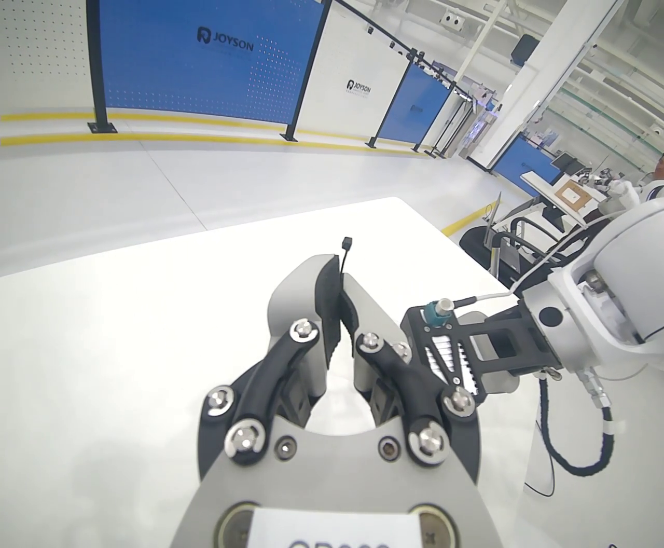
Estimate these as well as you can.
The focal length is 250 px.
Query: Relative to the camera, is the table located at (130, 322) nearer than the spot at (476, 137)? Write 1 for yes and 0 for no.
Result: 1
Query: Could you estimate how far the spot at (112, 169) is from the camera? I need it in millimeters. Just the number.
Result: 1248
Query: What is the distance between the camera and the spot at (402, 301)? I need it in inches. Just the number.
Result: 19.1
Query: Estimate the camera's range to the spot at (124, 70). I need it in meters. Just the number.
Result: 1.301
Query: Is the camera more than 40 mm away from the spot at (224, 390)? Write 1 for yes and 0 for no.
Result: 1
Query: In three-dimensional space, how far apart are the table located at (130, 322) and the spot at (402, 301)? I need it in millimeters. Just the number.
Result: 417
